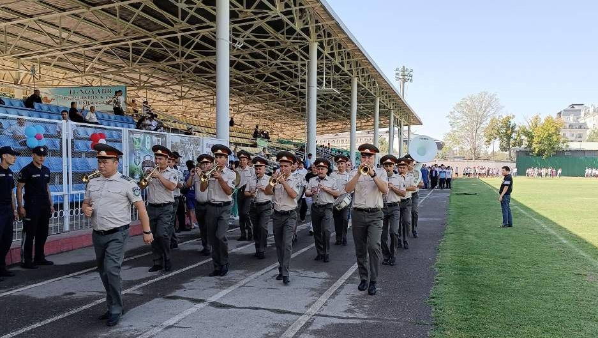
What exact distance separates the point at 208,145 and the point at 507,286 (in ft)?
31.1

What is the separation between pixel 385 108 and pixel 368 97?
19.4 ft

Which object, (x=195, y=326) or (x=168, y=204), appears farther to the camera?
(x=168, y=204)

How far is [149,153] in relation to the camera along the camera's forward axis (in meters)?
11.8

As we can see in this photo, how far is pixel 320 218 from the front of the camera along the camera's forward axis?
8.56 meters

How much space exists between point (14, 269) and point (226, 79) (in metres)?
8.89

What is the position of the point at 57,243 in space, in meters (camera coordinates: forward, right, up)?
(8.65, -4.64, -1.42)

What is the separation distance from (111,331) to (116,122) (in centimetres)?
1372

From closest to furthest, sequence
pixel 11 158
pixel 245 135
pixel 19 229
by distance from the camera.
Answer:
pixel 11 158 < pixel 19 229 < pixel 245 135

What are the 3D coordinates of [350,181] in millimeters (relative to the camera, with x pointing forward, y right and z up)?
(6098, 698, -164)

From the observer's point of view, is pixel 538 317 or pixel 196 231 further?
pixel 196 231

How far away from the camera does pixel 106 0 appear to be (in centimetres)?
1759

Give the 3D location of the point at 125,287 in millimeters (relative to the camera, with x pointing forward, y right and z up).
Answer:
(6352, -2443, -1662)

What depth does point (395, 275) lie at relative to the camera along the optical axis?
718 cm

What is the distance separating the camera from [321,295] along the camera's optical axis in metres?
6.03

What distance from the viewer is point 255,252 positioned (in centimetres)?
903

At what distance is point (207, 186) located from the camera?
24.3ft

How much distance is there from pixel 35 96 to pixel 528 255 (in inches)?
604

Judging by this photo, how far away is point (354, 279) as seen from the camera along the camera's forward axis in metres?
6.91

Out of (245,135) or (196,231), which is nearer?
(196,231)

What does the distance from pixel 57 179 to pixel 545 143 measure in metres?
69.0

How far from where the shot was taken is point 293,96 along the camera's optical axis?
38812 millimetres

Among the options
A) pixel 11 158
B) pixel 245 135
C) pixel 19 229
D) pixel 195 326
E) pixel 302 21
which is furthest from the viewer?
pixel 245 135
